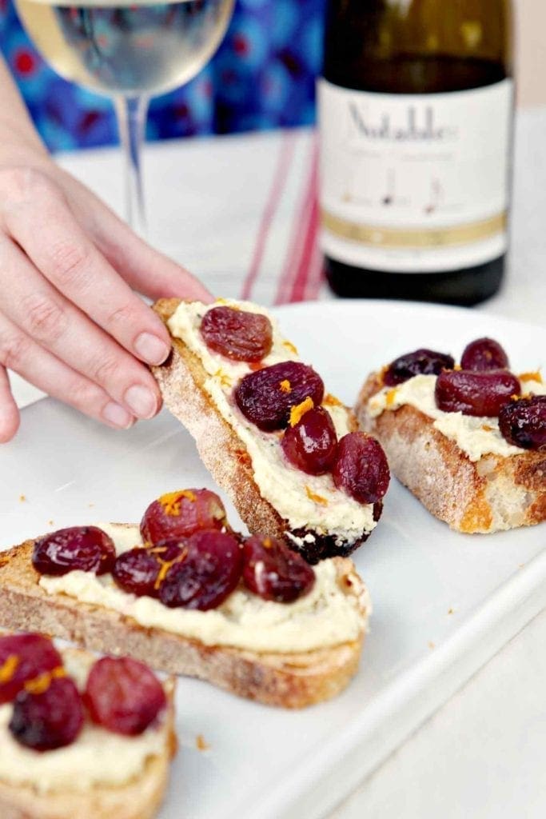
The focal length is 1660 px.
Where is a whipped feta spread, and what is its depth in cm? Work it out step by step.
Position in the image: (236, 610)
Edges: (39, 583), (366, 625)
Size in the image = √((366 − 39)² + (625 − 583)²) = 330 px
Real size ≈ 9.5 cm
Depth = focal length × real size ÷ size in the image = 1660 × 9.5 ÷ 330 = 47.8 cm
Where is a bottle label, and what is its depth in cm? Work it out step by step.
Position in the image: (415, 177)
Edges: (320, 189), (508, 165)
Size in the image = √((508 − 320)² + (189 − 165)²) = 190 px
Real size ≈ 8.0 cm
Depth = focal length × real size ÷ size in the image = 1660 × 8.0 ÷ 190 = 69.9 cm
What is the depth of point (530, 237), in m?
0.822
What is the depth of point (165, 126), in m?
0.943
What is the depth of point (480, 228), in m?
0.710
